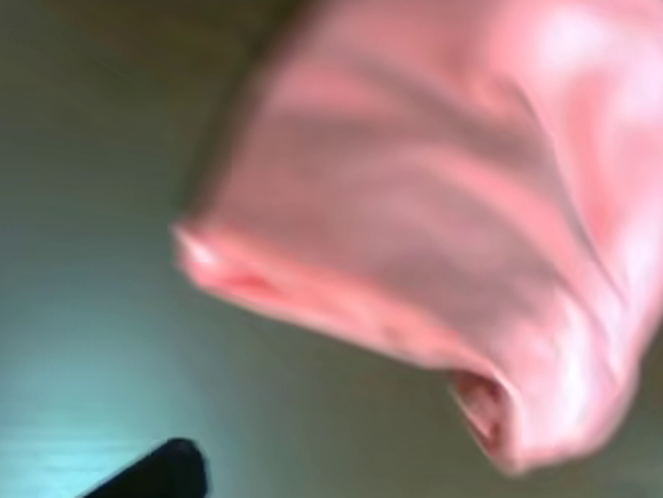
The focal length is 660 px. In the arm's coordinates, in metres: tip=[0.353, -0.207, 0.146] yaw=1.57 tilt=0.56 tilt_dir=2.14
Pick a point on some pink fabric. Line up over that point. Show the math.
Pink fabric: pixel (458, 210)
Where the gripper would land: (235, 280)
Offset right in the picture ≈ 0.057 m
Offset up in the picture ≈ 0.025 m
Picture right, in the arm's axes = (cos(yaw), sin(yaw)) = (cos(1.57), sin(1.57)) = (0.001, 1.000)
Picture up, in the arm's axes = (-sin(yaw), cos(yaw)) = (-1.000, 0.001)
Move = offset right · picture right + offset up · picture up = 0.057 · (0.001, 1.000) + 0.025 · (-1.000, 0.001) = (-0.025, 0.057) m
Goal = tip + move = (0.353, -0.207) + (-0.025, 0.057) = (0.328, -0.150) m
Length of the move = √((-0.025)² + 0.057²) = 0.062 m
Lined up before moving (within 0.02 m)? 0.062 ≥ 0.02, so no
